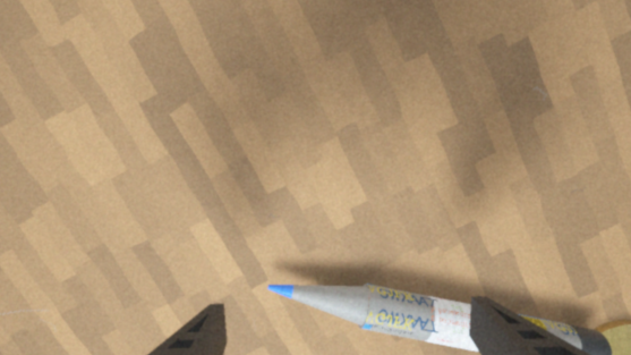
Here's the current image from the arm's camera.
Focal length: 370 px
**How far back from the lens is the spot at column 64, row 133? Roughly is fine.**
14 cm.

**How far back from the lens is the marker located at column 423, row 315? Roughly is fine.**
14 cm.

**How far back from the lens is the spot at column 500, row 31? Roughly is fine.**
13 cm.

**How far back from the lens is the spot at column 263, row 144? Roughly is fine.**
14 cm.

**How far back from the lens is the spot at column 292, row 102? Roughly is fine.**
13 cm.

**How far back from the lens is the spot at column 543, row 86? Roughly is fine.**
14 cm.

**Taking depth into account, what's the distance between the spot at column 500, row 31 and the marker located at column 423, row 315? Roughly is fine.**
11 cm.

